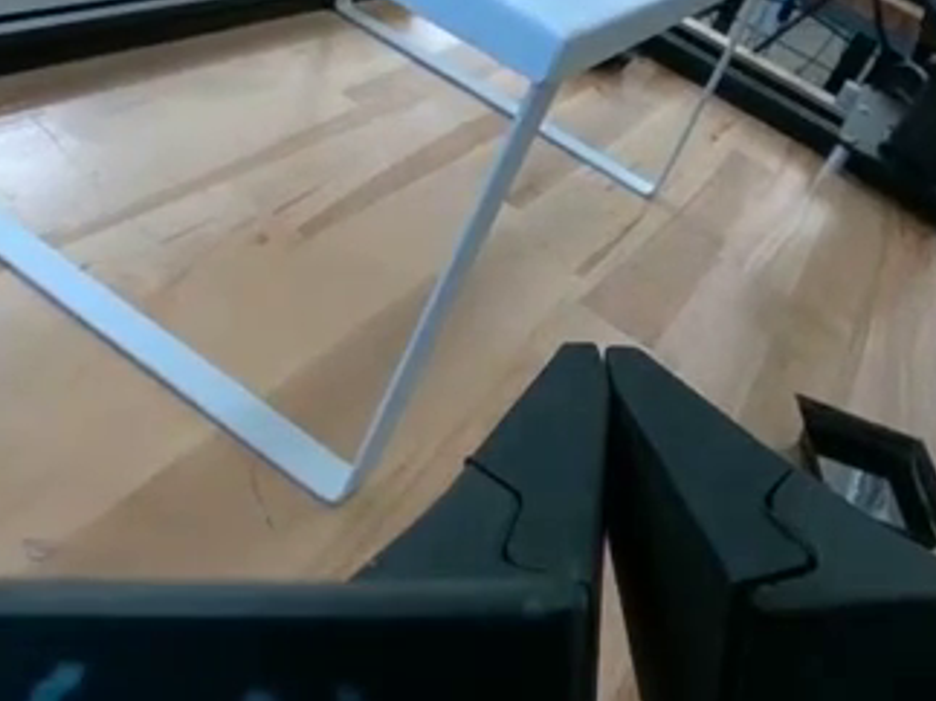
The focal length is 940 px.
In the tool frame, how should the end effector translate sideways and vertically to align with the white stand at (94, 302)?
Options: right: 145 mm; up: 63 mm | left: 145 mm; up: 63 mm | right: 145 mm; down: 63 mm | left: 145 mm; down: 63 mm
left: 145 mm; down: 63 mm
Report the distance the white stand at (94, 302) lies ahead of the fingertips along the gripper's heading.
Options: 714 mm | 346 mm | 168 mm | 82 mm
168 mm
